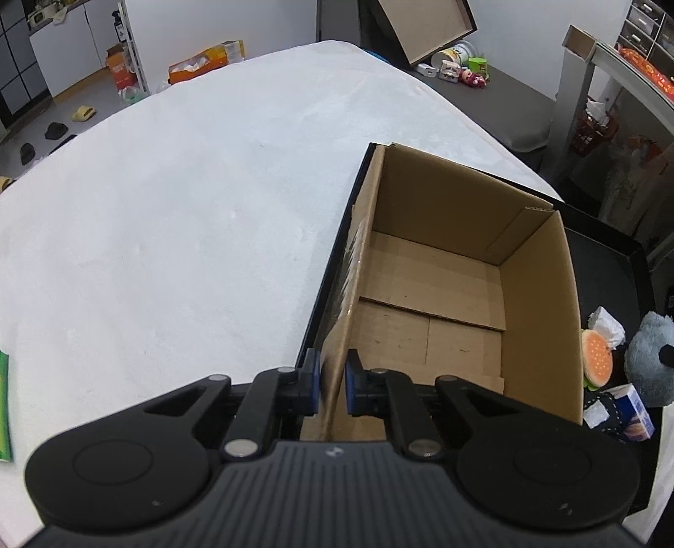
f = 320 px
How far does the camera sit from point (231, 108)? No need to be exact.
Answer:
approximately 39 cm
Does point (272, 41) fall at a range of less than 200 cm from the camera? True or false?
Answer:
true
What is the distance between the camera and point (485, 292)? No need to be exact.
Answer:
approximately 25 cm
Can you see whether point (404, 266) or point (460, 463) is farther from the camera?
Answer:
point (404, 266)
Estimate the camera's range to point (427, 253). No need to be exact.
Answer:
approximately 26 cm
